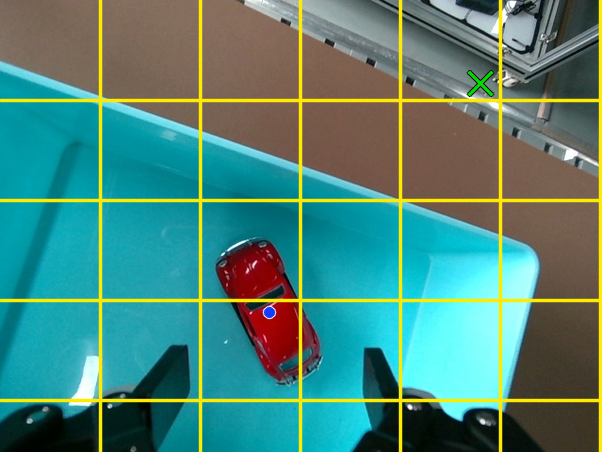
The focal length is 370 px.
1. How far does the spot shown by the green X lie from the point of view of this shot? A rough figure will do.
48 inches
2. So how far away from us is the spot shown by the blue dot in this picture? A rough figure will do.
10 inches
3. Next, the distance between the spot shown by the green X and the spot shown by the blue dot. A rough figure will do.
50 inches
